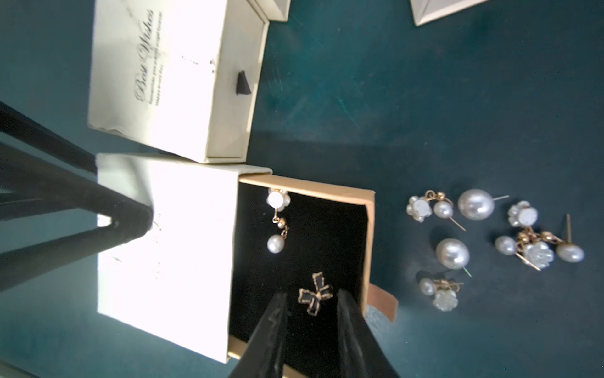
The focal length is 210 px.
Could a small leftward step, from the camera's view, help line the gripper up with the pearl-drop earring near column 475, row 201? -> no
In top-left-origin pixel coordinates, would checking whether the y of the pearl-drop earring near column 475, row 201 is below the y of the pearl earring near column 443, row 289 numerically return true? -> yes
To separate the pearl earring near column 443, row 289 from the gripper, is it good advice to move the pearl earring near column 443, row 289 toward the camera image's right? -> yes
